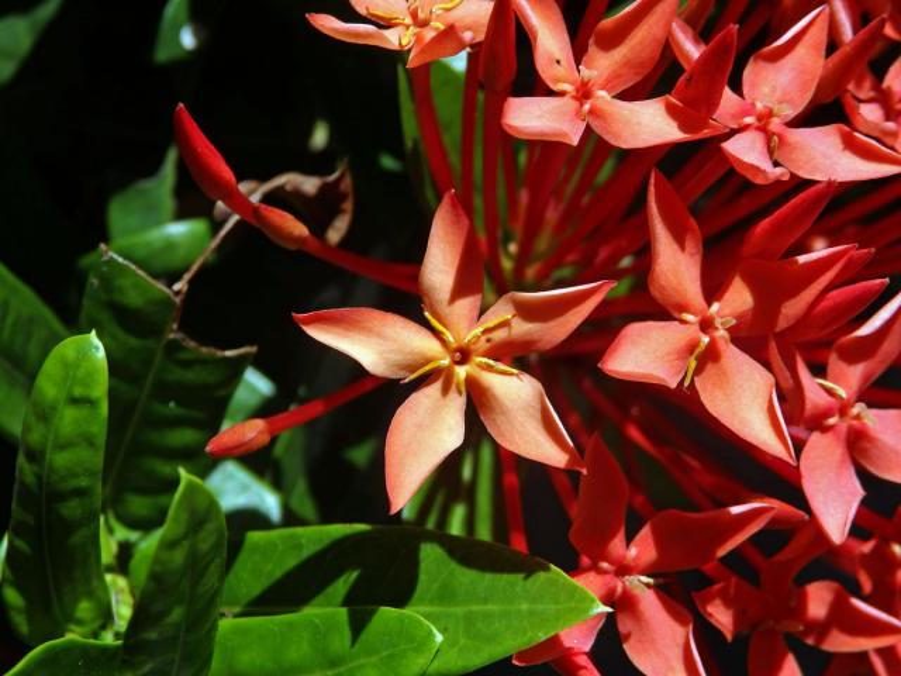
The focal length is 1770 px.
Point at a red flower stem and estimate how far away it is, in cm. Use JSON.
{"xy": [492, 185], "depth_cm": 18.0}
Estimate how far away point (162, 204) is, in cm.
20.9
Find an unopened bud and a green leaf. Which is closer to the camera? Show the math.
Unopened bud: pixel (240, 440), depth ≈ 16.2 cm
Green leaf: pixel (154, 390), depth ≈ 18.4 cm
Compare the depths: 16.2 < 18.4
Answer: unopened bud
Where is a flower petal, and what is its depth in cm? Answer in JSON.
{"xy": [373, 338], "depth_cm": 16.0}
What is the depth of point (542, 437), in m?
0.159
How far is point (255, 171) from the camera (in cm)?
21.8
